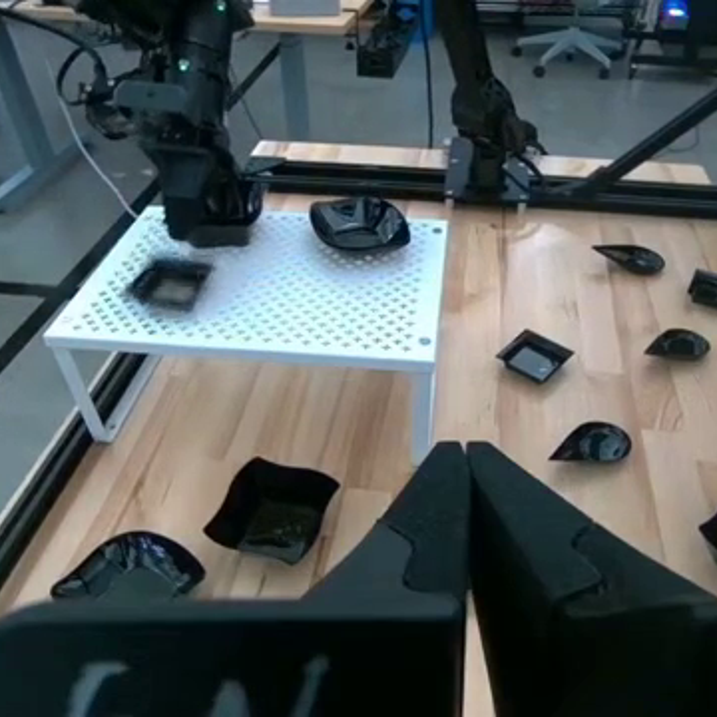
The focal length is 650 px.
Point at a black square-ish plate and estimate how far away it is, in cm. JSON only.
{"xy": [168, 285], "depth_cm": 54.8}
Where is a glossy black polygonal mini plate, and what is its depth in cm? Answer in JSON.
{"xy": [269, 518], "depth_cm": 52.9}
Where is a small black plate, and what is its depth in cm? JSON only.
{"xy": [534, 357], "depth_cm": 70.0}
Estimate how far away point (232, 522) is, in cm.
51.9
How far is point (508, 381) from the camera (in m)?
0.686
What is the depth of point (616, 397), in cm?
67.0
